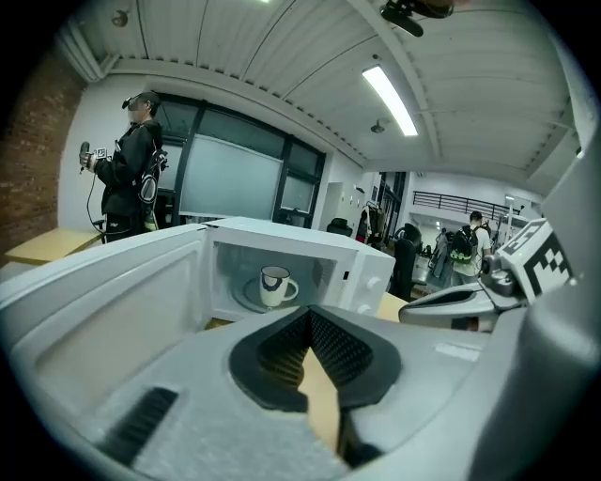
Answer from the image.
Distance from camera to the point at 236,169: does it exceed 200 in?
no

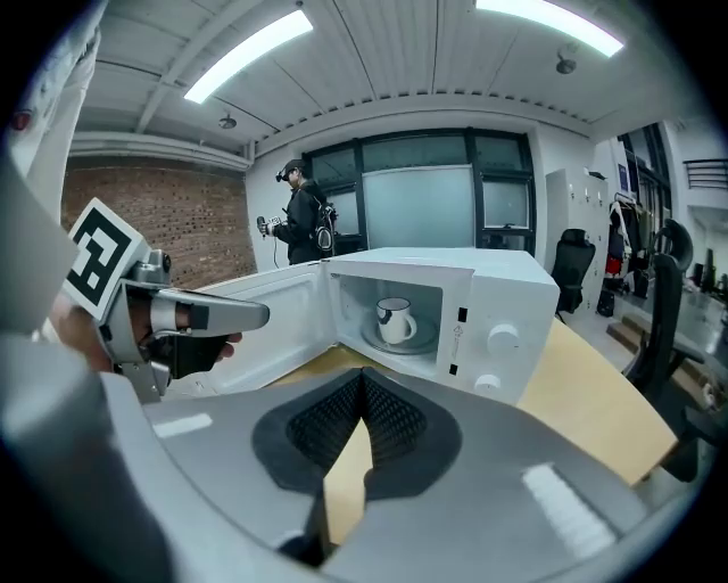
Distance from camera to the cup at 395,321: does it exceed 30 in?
no

